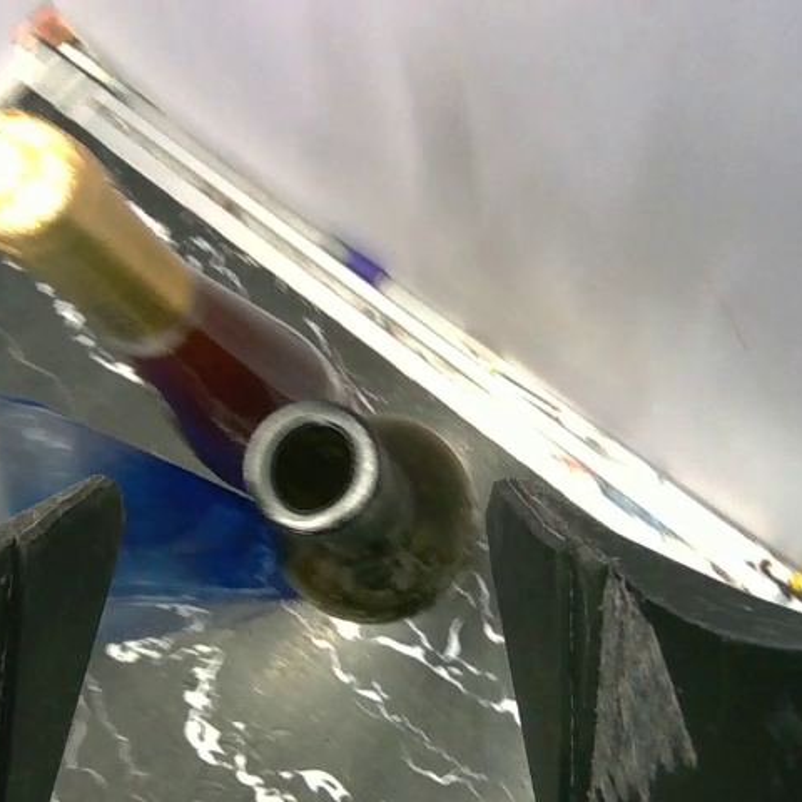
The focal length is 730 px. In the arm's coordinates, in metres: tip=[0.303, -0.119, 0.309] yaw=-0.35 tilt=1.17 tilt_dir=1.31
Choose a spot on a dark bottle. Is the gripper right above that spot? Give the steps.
Dark bottle: at (360, 483)
Spot straight below the gripper: (309, 496)
Error right in the image ~ 0.011 m
Error up in the image ~ 0.003 m
Image right, in the arm's axes = (cos(yaw), sin(yaw)) = (cos(-0.35), sin(-0.35)) = (0.939, -0.343)
Image up, in the arm's axes = (-sin(yaw), cos(yaw)) = (0.343, 0.939)
Move = error right * image right + error up * image up = 0.011 * (0.939, -0.343) + 0.003 * (0.343, 0.939) = (0.011, -0.001) m
Goal = tip + move = (0.303, -0.119) + (0.011, -0.001) = (0.314, -0.120) m
Length of the move = sqrt(0.011**2 + (-0.001)**2) = 0.011 m
Lined up (within 0.02 m)? 0.011 < 0.02, so yes
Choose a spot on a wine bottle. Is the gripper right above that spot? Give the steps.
Wine bottle: at (226, 363)
Spot straight below the gripper: (309, 496)
Error right in the image ~ -0.043 m
Error up in the image ~ 0.056 m
Image right, in the arm's axes = (cos(yaw), sin(yaw)) = (cos(-0.35), sin(-0.35)) = (0.939, -0.343)
Image up, in the arm's axes = (-sin(yaw), cos(yaw)) = (0.343, 0.939)
Move = error right * image right + error up * image up = -0.043 * (0.939, -0.343) + 0.056 * (0.343, 0.939) = (-0.021, 0.067) m
Goal = tip + move = (0.303, -0.119) + (-0.021, 0.067) = (0.282, -0.052) m
Length of the move = sqrt((-0.021)**2 + 0.067**2) = 0.070 m
Lined up (within 0.02 m)? 0.070 >= 0.02, so no
